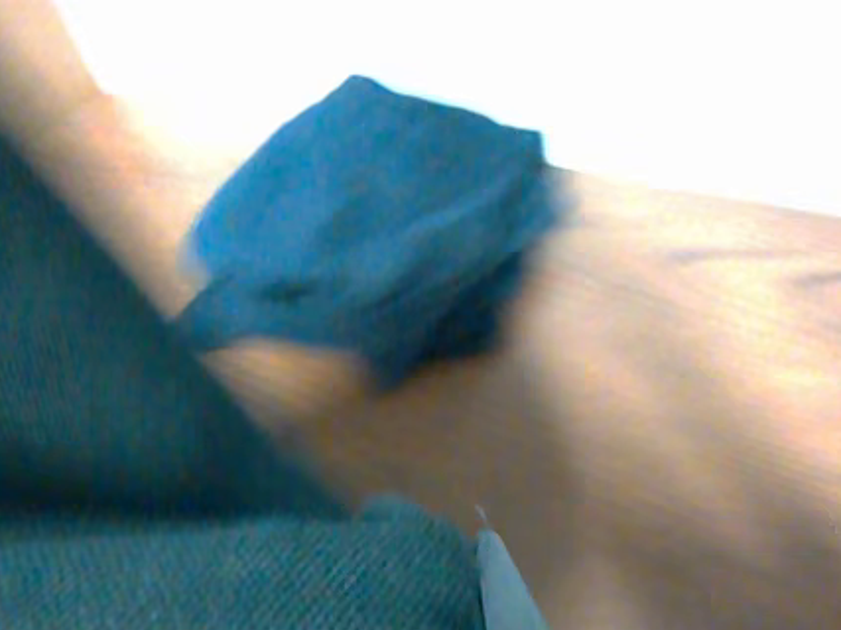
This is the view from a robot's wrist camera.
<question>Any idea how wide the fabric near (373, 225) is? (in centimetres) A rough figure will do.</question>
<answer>About 23 centimetres</answer>
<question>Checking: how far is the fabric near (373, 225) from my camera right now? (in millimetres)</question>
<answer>About 463 millimetres</answer>
